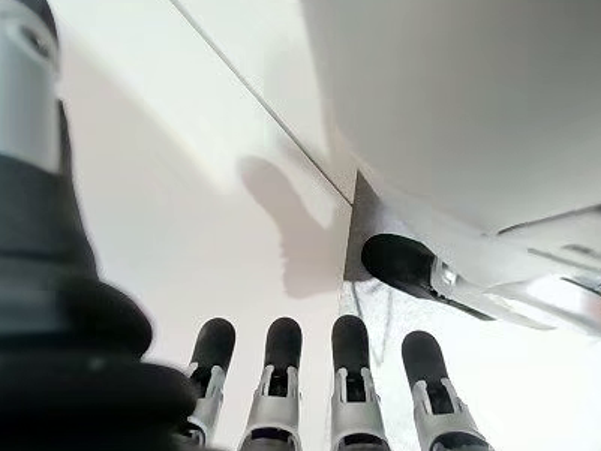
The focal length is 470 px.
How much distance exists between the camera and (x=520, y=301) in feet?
0.99

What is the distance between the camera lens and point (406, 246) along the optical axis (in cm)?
58.6

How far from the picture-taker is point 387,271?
0.59 meters

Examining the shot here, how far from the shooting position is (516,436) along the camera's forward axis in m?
0.55

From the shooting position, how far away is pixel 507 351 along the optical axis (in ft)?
1.84

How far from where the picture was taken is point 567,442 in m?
0.53

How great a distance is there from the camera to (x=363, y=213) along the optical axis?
0.63 metres

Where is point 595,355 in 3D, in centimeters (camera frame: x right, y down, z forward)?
(33.4, 14.8, 53.6)

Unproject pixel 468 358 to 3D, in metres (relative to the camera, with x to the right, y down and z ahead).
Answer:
(0.206, 0.164, 0.573)

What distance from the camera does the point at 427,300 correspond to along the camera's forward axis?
0.60 meters

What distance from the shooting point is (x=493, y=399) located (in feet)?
1.83

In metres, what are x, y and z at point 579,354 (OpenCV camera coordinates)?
(0.319, 0.148, 0.541)
